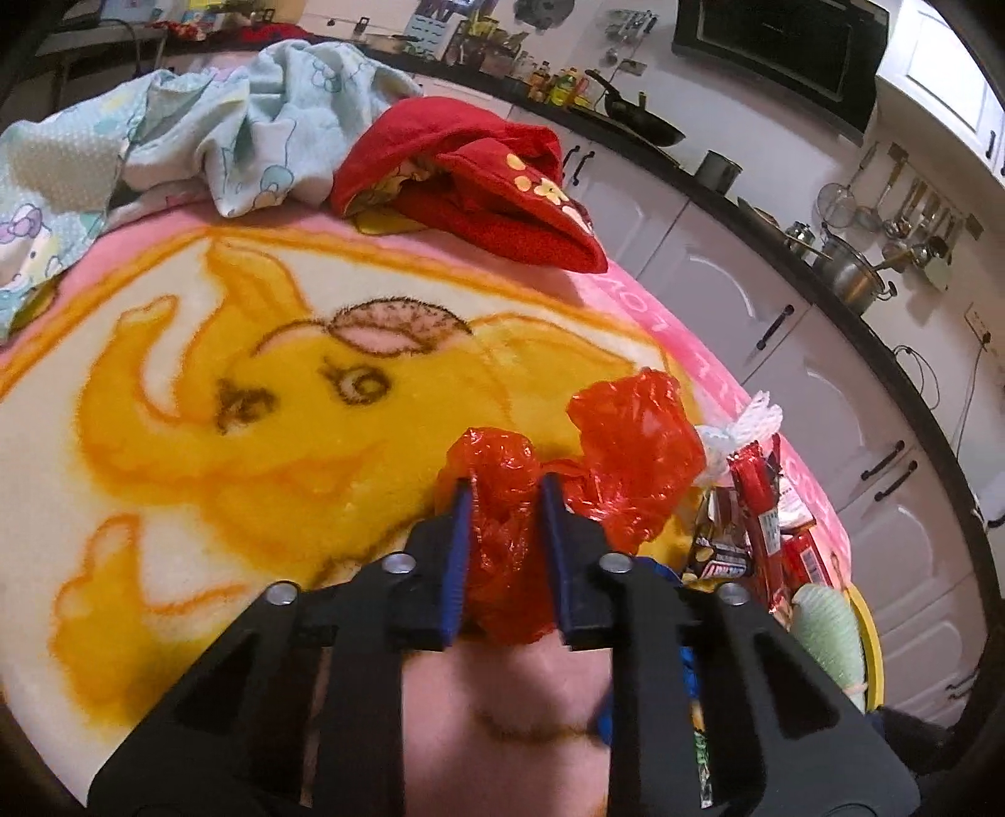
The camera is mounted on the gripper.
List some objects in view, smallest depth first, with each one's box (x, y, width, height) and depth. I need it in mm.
red snack package: [435, 428, 120, 217], 100 mm
red snack package: [545, 368, 160, 186], 133 mm
red snack package: [728, 441, 60, 173], 167 mm
red snack package: [783, 530, 50, 61], 182 mm
red cloth: [331, 97, 276, 176], 248 mm
stainless steel pot: [785, 221, 31, 38], 859 mm
stainless steel pot: [694, 151, 48, 44], 944 mm
black frying pan: [585, 69, 100, 77], 994 mm

